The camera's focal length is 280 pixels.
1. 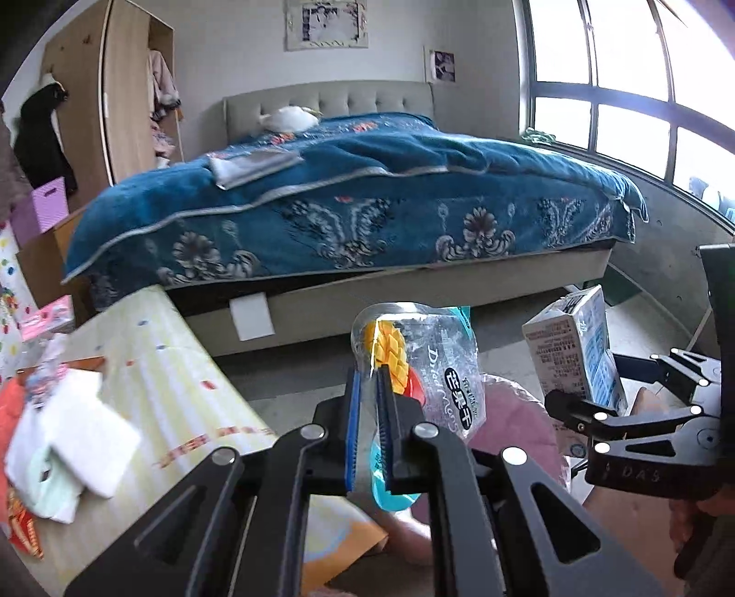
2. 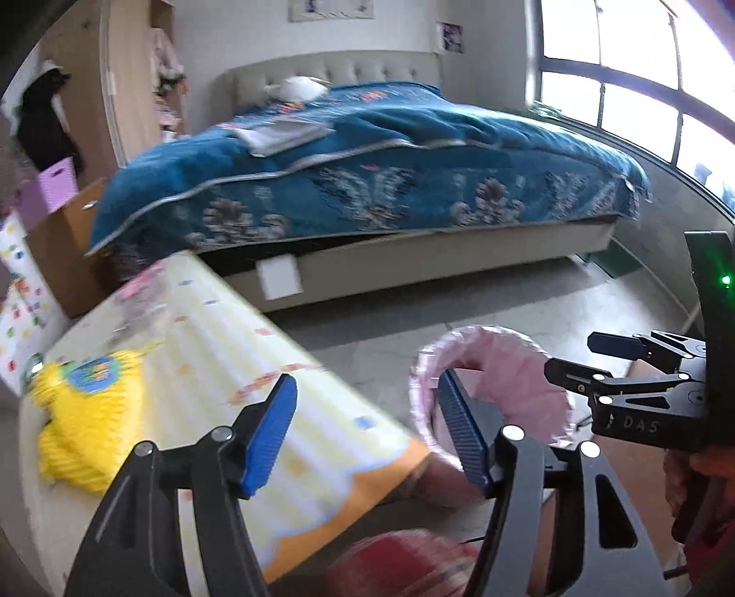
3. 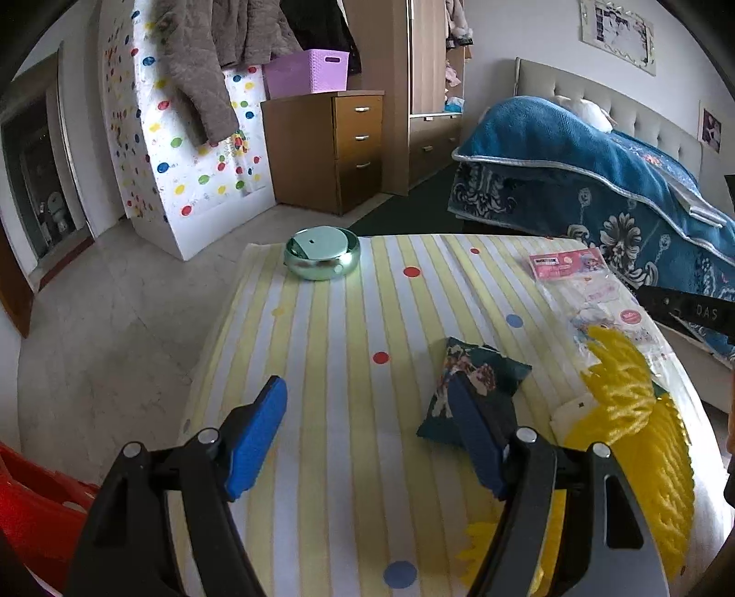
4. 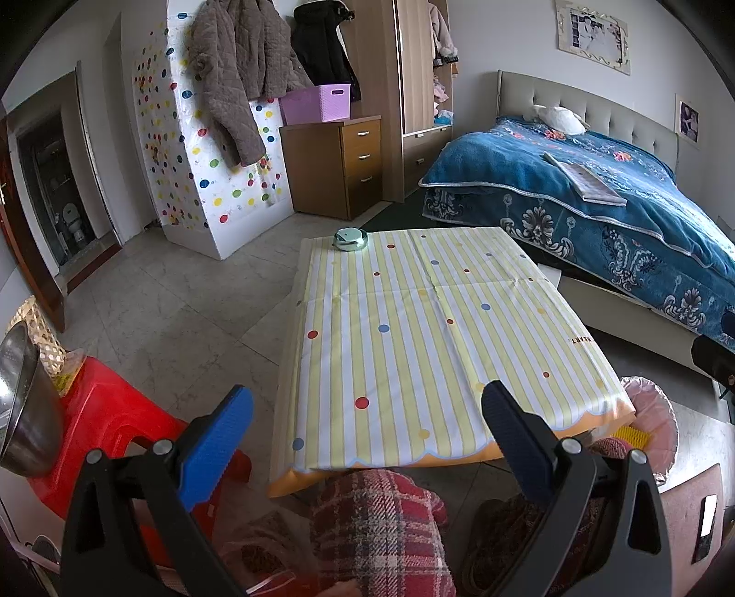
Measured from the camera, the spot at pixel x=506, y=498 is 502 millimetres away.
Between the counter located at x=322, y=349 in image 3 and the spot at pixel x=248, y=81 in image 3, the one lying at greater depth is the spot at pixel x=248, y=81 in image 3.
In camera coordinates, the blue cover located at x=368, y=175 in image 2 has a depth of 495 millimetres.
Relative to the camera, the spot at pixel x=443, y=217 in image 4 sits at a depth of 748 millimetres.
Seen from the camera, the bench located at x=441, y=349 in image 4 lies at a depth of 342 millimetres.
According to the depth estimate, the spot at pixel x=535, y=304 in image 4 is 391 millimetres from the camera.
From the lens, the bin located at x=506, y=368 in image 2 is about 452 millimetres away.
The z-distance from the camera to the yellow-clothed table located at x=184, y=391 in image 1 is 211 millimetres.
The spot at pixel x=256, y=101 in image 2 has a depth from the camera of 1561 millimetres.
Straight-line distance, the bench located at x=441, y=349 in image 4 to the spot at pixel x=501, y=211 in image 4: 504 millimetres.
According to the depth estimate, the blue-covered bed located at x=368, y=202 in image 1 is 481 millimetres from the camera.
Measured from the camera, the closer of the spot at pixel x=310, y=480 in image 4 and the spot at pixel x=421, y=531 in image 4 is the spot at pixel x=421, y=531 in image 4.
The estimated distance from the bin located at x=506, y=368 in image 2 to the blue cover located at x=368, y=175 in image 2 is 436 millimetres.
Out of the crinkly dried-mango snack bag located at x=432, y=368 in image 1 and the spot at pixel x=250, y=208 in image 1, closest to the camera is the crinkly dried-mango snack bag located at x=432, y=368 in image 1.
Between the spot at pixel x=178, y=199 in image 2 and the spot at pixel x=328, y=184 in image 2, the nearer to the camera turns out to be the spot at pixel x=178, y=199 in image 2.
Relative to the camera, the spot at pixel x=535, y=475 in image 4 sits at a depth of 61 millimetres.
